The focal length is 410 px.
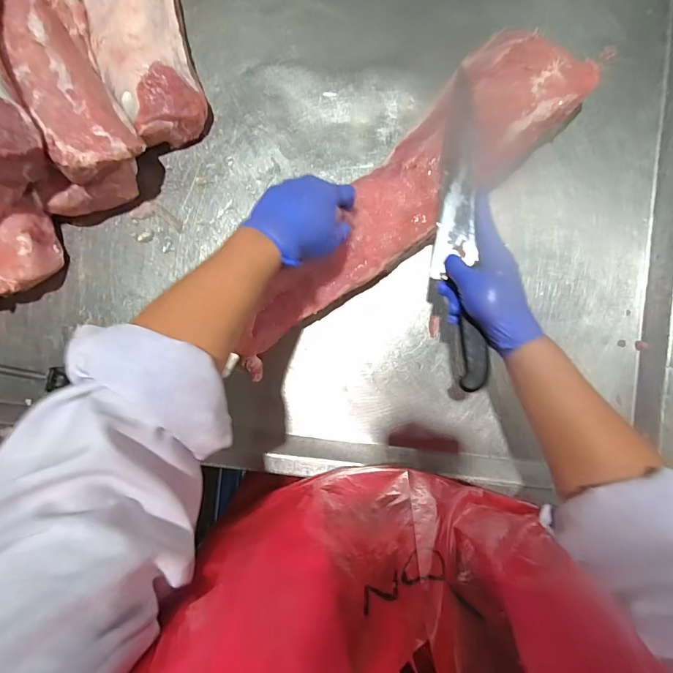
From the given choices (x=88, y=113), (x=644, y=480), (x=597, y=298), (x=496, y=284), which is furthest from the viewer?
(x=597, y=298)

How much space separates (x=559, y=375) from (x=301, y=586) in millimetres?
285

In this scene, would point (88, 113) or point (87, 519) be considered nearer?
point (87, 519)

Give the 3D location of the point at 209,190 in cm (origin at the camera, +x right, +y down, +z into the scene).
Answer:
(-18.1, -20.8, 58.4)

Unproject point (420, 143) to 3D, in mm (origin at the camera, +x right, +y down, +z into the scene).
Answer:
(105, -240, 508)

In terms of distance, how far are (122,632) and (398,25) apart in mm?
695

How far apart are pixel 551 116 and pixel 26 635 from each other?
641mm

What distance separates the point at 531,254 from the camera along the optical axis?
0.550m

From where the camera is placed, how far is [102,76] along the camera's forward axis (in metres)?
0.541

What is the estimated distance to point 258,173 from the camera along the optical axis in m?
0.578

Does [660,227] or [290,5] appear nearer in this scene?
[660,227]

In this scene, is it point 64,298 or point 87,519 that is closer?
point 87,519

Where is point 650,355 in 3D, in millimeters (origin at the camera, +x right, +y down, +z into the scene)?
(400, 25, 521)

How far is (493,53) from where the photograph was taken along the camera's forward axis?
50.3 centimetres

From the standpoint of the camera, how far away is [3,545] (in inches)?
8.27

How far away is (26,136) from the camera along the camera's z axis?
459 mm

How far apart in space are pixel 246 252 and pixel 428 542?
26.6cm

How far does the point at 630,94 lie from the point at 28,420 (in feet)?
2.411

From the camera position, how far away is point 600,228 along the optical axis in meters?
0.538

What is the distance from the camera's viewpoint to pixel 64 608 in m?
0.197

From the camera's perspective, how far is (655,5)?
53.0cm

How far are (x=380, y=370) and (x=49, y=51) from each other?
21.98 inches

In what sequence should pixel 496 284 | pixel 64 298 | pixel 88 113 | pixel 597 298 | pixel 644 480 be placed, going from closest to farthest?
pixel 644 480 → pixel 496 284 → pixel 88 113 → pixel 597 298 → pixel 64 298
